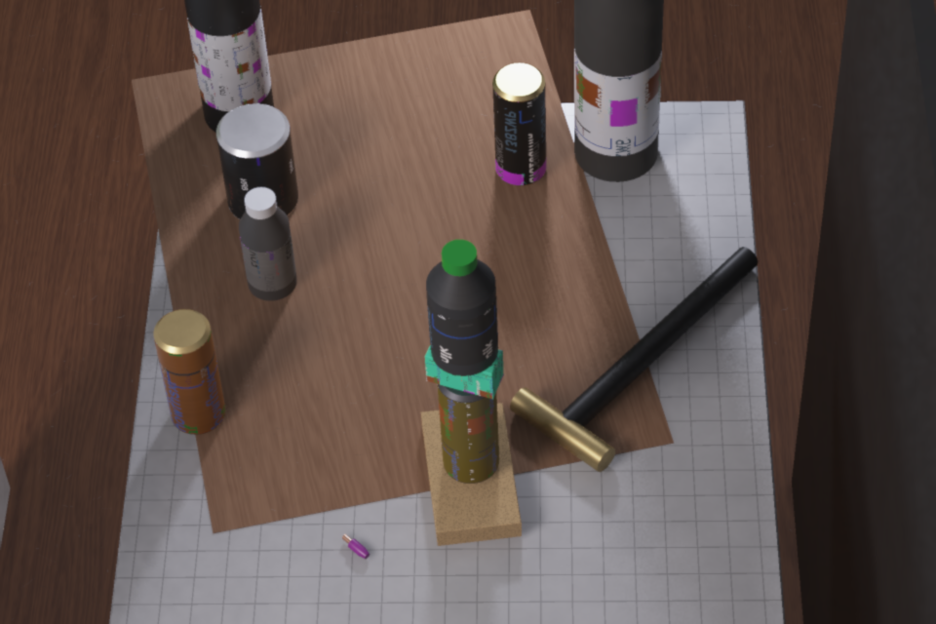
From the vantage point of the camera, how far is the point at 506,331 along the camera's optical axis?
2.44 metres

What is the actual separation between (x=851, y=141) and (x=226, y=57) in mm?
644

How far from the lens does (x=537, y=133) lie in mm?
2506

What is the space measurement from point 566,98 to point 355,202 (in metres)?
1.13

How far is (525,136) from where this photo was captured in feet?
8.21

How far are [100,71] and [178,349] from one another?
1.52 m

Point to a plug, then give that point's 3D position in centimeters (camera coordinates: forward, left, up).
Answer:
(356, 547), at (227.6, 10.3, -21.7)

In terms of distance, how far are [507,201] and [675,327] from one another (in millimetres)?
251

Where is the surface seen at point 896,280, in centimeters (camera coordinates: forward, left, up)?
(219.1, -38.1, 2.8)

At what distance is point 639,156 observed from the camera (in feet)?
8.33

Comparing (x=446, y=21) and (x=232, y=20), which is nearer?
(x=232, y=20)

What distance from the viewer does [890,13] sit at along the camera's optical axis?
2.21 metres

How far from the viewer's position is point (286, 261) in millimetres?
2444

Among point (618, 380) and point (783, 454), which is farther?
point (783, 454)

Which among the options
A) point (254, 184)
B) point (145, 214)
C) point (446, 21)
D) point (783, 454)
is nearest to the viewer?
point (254, 184)

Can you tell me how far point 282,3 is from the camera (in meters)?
3.79

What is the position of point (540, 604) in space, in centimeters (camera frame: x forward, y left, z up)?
(224.1, -6.6, -26.6)

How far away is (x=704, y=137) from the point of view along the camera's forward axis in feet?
8.53
